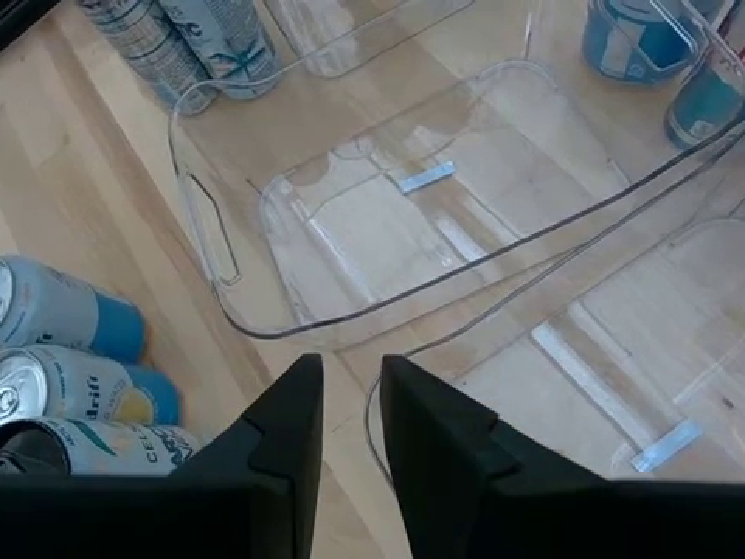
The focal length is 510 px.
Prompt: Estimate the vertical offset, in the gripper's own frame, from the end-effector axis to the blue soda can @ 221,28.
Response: 10.0 cm up

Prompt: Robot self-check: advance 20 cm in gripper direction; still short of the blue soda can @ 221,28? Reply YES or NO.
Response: YES

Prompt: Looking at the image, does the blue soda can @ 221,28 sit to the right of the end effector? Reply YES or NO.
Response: NO

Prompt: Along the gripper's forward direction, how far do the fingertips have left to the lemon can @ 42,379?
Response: 12.2 cm

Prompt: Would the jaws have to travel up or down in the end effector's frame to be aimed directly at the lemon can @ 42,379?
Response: down

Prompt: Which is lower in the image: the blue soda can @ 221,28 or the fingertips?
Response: the fingertips

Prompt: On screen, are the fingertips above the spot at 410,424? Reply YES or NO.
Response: YES

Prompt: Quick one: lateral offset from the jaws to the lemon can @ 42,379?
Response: 14.2 cm to the left

